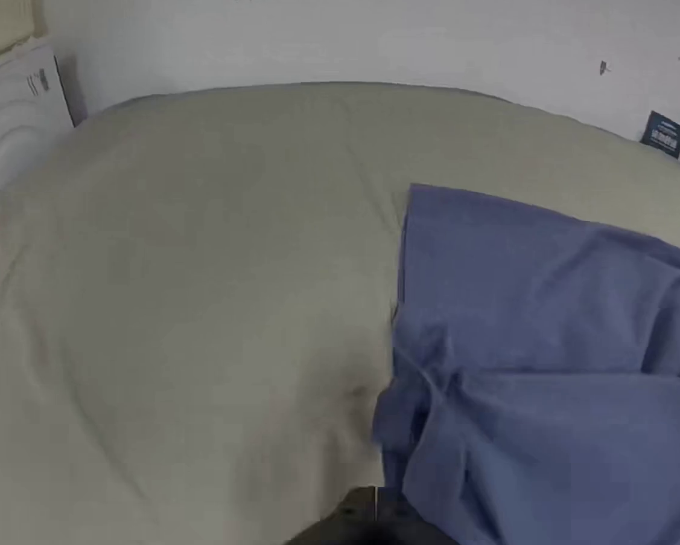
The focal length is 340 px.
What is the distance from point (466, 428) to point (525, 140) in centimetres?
53.0

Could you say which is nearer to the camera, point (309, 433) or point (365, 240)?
point (309, 433)

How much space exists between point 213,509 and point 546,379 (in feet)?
0.658

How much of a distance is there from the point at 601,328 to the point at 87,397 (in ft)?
1.193

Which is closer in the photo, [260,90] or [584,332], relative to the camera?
[584,332]

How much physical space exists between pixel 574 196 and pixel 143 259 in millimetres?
470

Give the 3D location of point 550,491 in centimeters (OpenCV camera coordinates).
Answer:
(11.0, 11.0, 12.8)

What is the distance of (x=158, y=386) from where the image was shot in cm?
18.4

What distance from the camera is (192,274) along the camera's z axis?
0.830 feet

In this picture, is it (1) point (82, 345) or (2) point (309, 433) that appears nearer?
(2) point (309, 433)

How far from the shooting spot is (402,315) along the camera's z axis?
21.3 cm

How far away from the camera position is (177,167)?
0.410m

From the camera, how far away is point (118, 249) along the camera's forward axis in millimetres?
289

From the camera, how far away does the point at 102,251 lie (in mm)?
290

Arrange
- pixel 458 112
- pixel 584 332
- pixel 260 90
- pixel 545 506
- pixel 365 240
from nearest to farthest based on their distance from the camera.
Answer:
pixel 545 506 < pixel 584 332 < pixel 365 240 < pixel 458 112 < pixel 260 90

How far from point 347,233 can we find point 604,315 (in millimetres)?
213

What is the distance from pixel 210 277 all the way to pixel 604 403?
286mm

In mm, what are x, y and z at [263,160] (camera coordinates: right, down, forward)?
(-91, -136, 398)

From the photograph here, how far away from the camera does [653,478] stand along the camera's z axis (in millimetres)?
116

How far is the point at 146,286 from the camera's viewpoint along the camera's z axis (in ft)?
0.813

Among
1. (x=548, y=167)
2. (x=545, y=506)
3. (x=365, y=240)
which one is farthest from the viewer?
(x=548, y=167)

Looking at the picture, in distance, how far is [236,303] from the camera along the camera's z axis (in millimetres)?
229

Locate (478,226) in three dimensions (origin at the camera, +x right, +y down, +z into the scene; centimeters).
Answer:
(11.3, -4.1, 27.0)
